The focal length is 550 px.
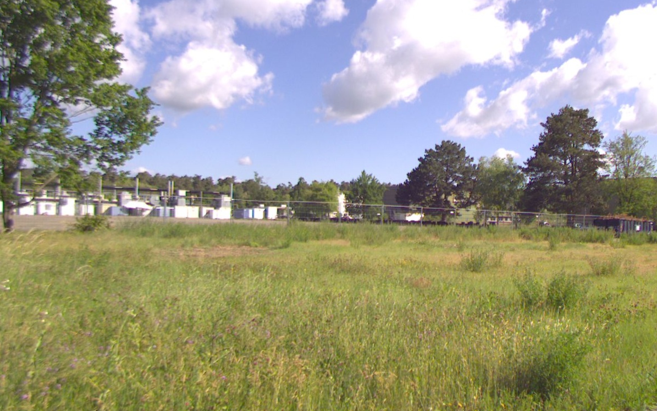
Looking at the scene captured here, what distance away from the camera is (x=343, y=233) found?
2767 cm

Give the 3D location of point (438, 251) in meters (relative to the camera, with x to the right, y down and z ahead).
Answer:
(4.14, 1.64, 19.97)

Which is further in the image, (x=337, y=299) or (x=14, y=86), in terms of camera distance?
(x=14, y=86)

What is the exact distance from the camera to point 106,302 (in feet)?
17.8

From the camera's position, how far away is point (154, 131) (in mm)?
24078

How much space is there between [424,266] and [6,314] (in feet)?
35.7

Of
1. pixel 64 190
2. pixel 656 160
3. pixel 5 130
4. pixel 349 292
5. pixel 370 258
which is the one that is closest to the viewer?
pixel 349 292

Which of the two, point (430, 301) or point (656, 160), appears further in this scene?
point (656, 160)

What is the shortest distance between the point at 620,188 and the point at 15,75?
245 ft

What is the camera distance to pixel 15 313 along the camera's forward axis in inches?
198

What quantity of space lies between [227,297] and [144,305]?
3.87 feet

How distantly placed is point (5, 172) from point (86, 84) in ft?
15.5

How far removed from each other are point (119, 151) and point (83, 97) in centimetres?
281

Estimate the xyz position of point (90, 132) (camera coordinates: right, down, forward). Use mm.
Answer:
(-9722, -2872, 24123)

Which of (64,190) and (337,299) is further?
(64,190)

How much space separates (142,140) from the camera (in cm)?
2356

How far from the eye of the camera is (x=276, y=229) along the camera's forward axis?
26.5 m

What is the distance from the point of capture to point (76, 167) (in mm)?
23843

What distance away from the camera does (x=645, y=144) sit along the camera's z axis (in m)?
73.6

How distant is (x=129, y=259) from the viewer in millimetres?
11903

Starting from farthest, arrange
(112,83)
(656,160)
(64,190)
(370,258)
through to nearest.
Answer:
(656,160) → (64,190) → (112,83) → (370,258)

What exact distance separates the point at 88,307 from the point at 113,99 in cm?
1904

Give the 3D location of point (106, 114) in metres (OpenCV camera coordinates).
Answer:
(-9.50, -3.77, 25.22)
